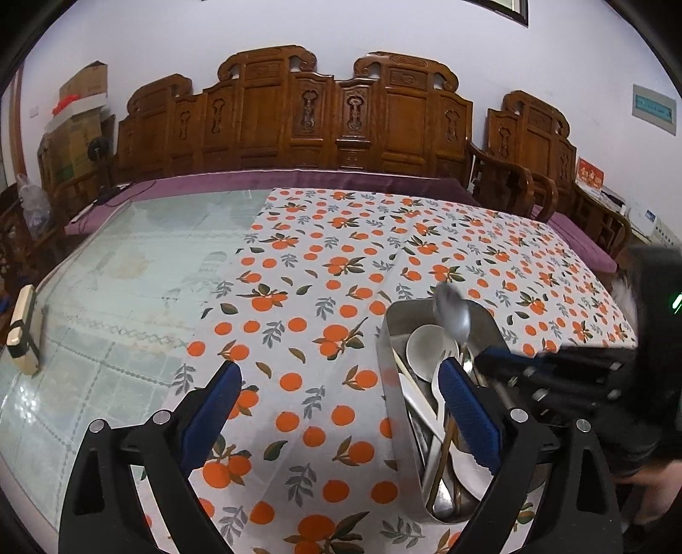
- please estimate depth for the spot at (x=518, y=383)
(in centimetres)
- 13.2 cm
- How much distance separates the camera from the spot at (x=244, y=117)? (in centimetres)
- 104.6 cm
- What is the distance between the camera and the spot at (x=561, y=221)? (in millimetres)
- 966 mm
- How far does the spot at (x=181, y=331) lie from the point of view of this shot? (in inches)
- 11.0 in
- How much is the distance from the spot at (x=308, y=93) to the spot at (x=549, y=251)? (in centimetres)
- 119.5 cm
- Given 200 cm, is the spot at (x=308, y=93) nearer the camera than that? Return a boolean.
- True
